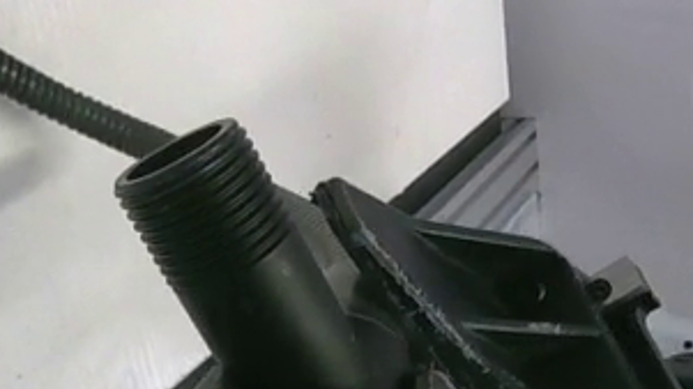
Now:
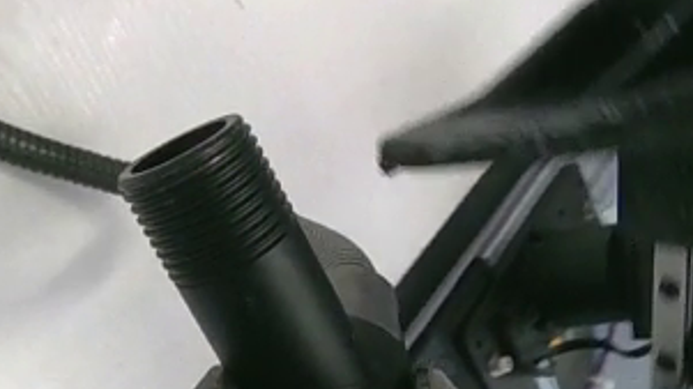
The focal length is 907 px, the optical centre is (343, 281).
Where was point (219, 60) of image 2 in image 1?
[174, 28]
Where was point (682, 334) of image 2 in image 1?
moved
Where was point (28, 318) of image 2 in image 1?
out of view
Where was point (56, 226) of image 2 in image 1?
out of view
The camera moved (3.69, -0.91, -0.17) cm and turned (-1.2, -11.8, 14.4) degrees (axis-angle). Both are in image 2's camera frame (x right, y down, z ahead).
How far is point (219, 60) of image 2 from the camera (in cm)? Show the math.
In image 1: (174, 28)
Lens distortion: small
Without the rotation = (174, 28) rotated by (1.2, 11.8, -14.4) degrees = (302, 40)
Parallax in x = 302 - 219 = 83 px
Pixels from centre = 302 - 343 = -41 px
Depth = (focal length · move right - pixels from centre · move ahead) / parallax = (907 · 3.69 - (-41) · (-0.17)) / 83 = (3346.83 - 6.97) / 83 = 3339.86 / 83 = 40.2 cm
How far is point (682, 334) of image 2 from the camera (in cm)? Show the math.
In image 1: it moved, so can't triangulate
Depth ≈ 22.3 cm
